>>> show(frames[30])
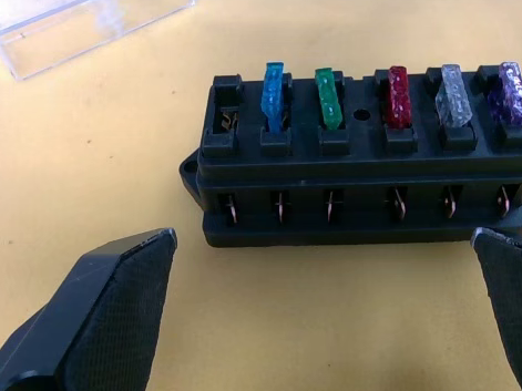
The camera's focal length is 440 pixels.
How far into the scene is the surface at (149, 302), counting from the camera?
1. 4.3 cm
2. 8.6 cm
2. 8.6 cm
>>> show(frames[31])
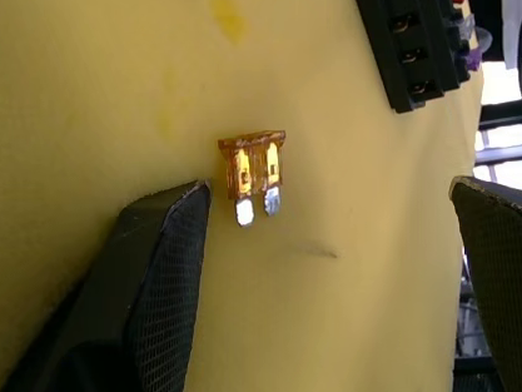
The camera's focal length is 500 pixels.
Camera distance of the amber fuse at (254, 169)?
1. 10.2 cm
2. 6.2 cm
1. 10.2 cm
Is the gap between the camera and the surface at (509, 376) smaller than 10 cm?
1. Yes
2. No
1. Yes
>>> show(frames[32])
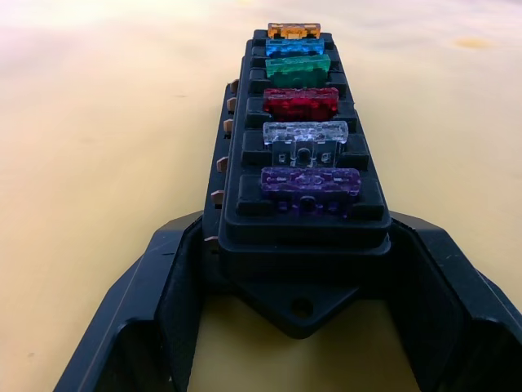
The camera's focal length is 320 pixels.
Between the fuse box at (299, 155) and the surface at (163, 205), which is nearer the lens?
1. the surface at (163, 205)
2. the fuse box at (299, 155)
2. the fuse box at (299, 155)
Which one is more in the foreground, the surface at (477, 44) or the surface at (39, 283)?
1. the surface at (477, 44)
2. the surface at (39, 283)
2. the surface at (39, 283)
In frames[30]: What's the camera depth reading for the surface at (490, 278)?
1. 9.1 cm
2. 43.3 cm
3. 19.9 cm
1. 9.1 cm
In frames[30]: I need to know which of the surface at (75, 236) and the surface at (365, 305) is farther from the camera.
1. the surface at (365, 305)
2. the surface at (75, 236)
2. the surface at (75, 236)
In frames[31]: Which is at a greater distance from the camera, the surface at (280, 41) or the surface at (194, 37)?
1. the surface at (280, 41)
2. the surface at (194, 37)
1. the surface at (280, 41)
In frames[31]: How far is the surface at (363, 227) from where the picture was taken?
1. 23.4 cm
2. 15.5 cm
2. 15.5 cm
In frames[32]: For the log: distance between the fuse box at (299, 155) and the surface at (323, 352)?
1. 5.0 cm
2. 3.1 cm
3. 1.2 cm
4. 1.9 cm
1. 5.0 cm
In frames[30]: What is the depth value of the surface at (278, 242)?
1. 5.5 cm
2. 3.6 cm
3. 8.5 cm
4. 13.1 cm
4. 13.1 cm
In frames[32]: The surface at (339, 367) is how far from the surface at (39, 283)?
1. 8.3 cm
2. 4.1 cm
1. 8.3 cm
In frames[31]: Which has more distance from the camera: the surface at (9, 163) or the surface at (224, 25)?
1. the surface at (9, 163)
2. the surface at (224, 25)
2. the surface at (224, 25)
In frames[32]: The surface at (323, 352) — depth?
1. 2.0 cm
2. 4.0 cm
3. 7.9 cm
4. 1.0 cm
3. 7.9 cm
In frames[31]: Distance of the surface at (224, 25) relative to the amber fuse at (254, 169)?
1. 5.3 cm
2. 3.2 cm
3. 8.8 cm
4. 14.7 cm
2. 3.2 cm
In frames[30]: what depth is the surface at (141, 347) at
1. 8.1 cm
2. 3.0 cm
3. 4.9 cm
1. 8.1 cm
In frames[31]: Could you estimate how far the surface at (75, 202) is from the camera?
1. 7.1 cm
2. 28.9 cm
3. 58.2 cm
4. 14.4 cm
1. 7.1 cm
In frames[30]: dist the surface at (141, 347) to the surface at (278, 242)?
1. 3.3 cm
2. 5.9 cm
2. 5.9 cm
